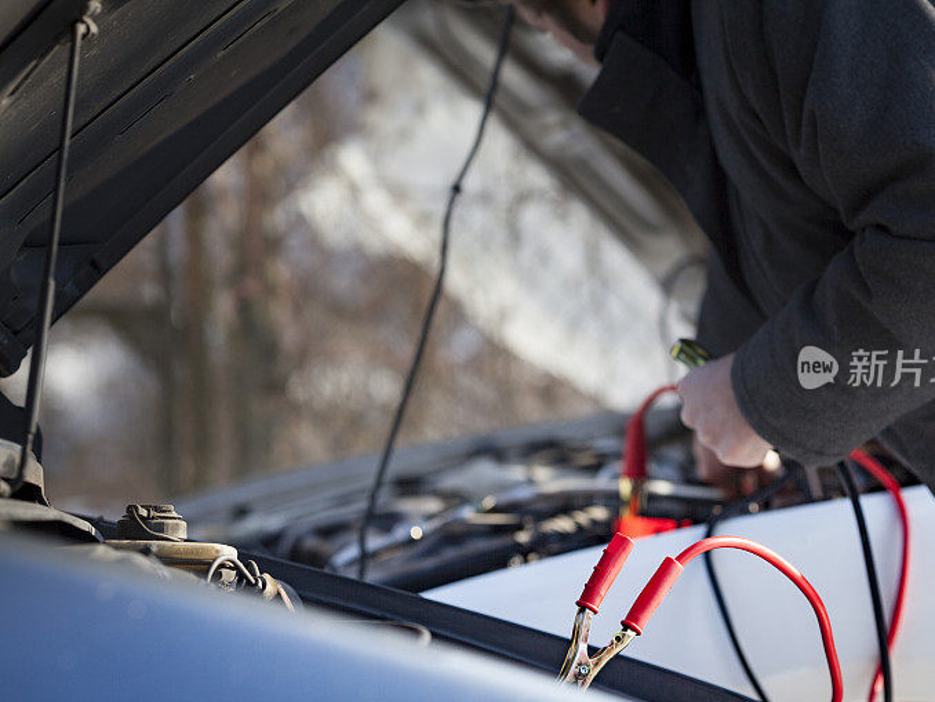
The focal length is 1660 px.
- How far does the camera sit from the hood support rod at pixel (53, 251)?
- Approx. 1.87 m.
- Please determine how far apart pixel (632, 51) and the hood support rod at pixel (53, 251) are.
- Approx. 1.01 m.
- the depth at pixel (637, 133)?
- Approx. 2.61 m.
